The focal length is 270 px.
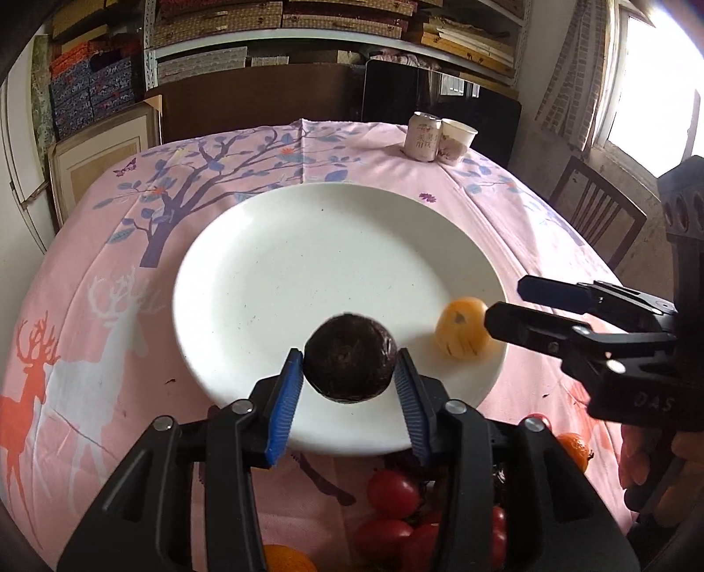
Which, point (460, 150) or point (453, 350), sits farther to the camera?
point (460, 150)

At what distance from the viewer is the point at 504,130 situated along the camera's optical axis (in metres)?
1.154

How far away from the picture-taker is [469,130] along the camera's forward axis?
0.420m

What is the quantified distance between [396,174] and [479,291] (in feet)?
0.877

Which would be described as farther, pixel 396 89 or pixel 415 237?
pixel 396 89

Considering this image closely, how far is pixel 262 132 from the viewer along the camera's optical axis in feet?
1.560

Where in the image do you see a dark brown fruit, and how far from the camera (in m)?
(349, 362), 0.107 m

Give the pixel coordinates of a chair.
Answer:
[593, 216]

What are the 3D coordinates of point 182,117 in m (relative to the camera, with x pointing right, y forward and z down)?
(-0.688, 0.800, -0.716)

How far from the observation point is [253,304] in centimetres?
20.0

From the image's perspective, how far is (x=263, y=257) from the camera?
233 millimetres

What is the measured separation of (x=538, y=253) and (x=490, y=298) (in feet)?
0.610

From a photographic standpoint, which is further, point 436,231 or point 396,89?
point 396,89

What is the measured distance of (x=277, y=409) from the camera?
79 mm

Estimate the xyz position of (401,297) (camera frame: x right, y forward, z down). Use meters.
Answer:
(0.045, 0.224, 0.007)

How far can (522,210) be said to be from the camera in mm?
373

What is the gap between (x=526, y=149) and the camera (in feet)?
3.946

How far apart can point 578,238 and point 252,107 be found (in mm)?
1183

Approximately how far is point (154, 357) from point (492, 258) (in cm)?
35.1

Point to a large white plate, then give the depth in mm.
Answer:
(273, 281), 218 mm
